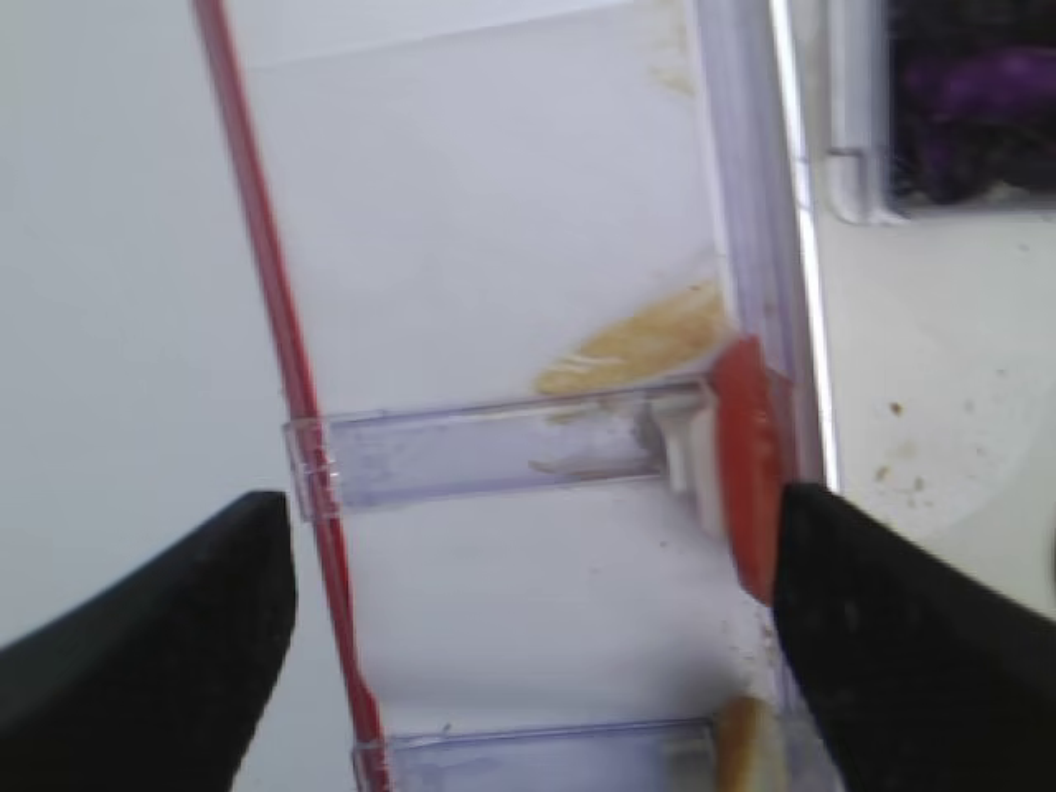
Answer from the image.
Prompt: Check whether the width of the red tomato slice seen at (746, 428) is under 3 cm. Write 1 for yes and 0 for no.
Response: 1

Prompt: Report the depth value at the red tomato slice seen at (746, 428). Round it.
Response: ~23 cm.

